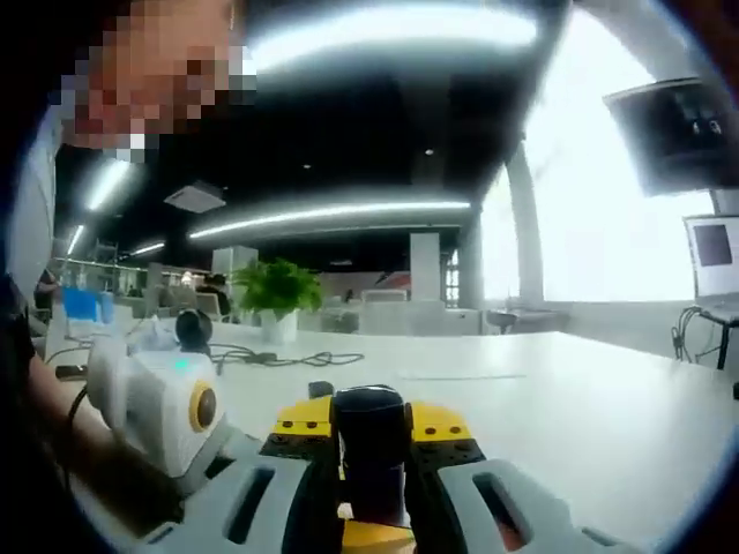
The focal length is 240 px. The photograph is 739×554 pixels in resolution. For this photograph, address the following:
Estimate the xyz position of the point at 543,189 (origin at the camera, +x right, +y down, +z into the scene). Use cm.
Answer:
(147.9, -86.5, 174.6)

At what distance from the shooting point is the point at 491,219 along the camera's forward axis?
349.3 cm

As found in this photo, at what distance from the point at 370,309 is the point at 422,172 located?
2501 millimetres

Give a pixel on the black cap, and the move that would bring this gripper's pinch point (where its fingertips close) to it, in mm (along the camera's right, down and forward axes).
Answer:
[371, 444], offset (-16, 17, -35)

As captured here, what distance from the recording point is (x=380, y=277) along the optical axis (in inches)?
207.98

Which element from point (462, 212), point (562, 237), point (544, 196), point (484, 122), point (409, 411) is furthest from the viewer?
point (462, 212)

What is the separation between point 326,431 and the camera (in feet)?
0.244

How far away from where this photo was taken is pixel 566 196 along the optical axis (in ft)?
4.489

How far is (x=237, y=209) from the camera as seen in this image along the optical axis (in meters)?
3.761

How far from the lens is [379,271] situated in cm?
520.4

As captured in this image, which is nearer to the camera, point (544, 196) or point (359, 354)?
point (359, 354)

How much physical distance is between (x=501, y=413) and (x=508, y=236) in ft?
9.812

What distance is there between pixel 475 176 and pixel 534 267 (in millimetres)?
1838

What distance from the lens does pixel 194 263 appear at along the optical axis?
4.018 metres

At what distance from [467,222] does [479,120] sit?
118.23 inches

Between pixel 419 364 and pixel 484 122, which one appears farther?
pixel 484 122

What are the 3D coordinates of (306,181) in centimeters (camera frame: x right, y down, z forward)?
(-109.3, -151.1, 324.7)

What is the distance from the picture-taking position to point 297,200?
3.764 meters

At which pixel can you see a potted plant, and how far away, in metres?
(277, 294), 0.783 metres
